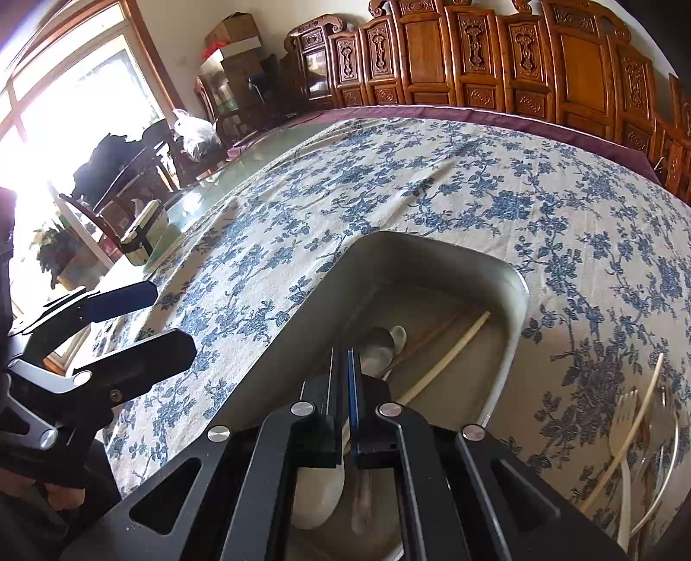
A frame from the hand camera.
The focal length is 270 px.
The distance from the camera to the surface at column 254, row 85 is 1192 mm.
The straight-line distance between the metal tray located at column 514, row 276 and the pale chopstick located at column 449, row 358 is 68 mm.
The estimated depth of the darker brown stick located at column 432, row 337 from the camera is 179 mm.
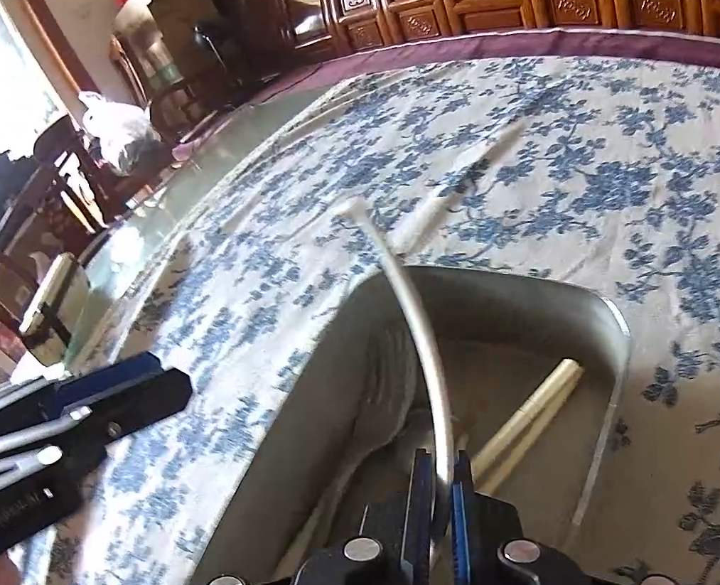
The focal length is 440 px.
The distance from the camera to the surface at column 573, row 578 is 57 mm.
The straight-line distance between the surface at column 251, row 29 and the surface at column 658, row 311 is 1937 mm.
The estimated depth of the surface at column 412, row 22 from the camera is 1186 mm.
